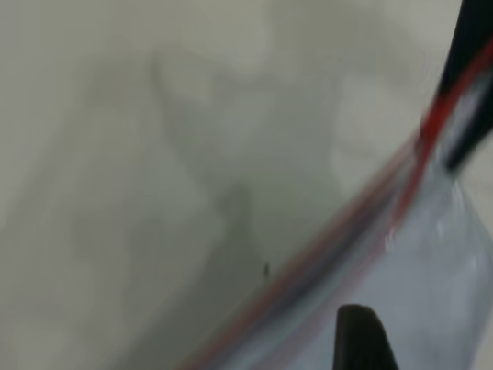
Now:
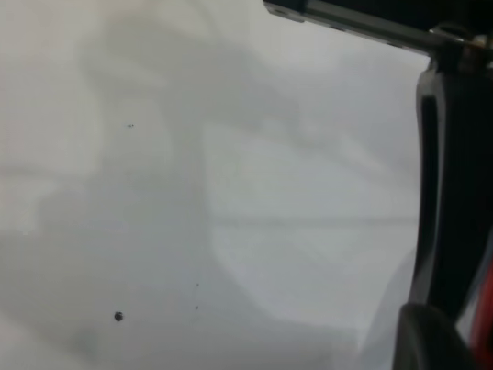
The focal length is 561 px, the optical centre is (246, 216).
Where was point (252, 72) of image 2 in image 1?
[403, 79]
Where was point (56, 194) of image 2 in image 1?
[236, 160]
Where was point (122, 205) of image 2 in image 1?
[283, 176]
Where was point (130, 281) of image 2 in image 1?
[283, 237]
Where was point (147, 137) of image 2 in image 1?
[308, 124]
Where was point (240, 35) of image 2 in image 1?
[397, 45]
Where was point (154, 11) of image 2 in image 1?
[327, 21]
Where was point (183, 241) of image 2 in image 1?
[327, 213]
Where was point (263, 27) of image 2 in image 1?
[419, 39]
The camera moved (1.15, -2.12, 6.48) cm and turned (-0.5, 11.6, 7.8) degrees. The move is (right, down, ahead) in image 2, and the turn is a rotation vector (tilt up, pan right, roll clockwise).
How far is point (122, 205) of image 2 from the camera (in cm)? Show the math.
In image 1: (283, 176)
Lens distortion: small
Corrected for the turn = (283, 176) rotated by (0.5, -11.6, -7.8) degrees = (163, 174)
Shift in x = 163 - 122 = 41 px
Pixels from centre = 163 - 246 = -83 px
Depth = (focal length * move right - pixels from centre * move ahead) / shift = (561 * 1.15 - (-83) * 6.48) / 41 = (645.15 - (-537.84)) / 41 = 1182.99 / 41 = 28.9 cm
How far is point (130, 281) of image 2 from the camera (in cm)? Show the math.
In image 1: (283, 237)
Lens distortion: small
Corrected for the turn = (283, 237) rotated by (0.5, -11.6, -7.8) degrees = (171, 235)
Shift in y = 235 - 281 = -46 px
Pixels from centre = 235 - 216 = 19 px
Depth = (focal length * move down - pixels from centre * move ahead) / shift = (561 * (-2.12) - 19 * 6.48) / (-46) = (-1189.32 - 123.12) / (-46) = -1312.44 / (-46) = 28.5 cm
